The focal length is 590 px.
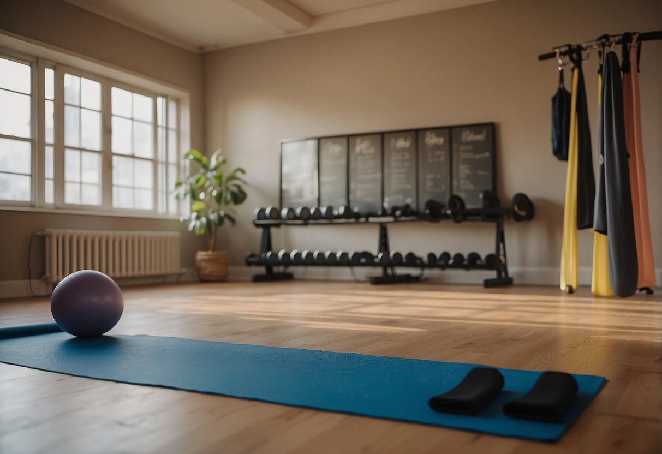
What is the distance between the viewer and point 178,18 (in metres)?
6.40

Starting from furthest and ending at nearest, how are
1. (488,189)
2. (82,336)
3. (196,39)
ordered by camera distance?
(196,39) > (488,189) > (82,336)

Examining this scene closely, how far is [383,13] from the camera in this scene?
6.40 metres

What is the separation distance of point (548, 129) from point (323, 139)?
2.45 metres

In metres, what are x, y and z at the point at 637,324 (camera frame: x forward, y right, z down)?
(3.08, 1.59, 0.51)

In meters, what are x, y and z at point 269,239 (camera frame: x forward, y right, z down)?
(6.88, -0.71, 0.14)

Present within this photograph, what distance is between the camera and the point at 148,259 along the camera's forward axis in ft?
21.2

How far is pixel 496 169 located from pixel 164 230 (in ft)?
12.4

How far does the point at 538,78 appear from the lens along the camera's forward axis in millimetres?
5781

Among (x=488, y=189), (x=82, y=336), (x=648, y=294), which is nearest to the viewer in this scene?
(x=82, y=336)

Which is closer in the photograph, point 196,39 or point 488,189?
point 488,189

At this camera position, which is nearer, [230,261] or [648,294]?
[648,294]

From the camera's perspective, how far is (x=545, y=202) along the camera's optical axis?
5.74 m

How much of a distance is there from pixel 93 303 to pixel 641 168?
11.3ft

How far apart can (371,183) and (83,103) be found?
3.14 m

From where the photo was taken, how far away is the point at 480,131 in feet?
19.7

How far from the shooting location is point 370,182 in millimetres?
6562

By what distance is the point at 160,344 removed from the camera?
8.31 feet

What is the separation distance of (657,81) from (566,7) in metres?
1.11

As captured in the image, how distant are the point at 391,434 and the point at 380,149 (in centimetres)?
531

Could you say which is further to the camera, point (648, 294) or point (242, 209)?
point (242, 209)

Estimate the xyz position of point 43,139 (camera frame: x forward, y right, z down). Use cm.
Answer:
(558, -271, -83)

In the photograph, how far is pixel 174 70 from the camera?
7.13 meters
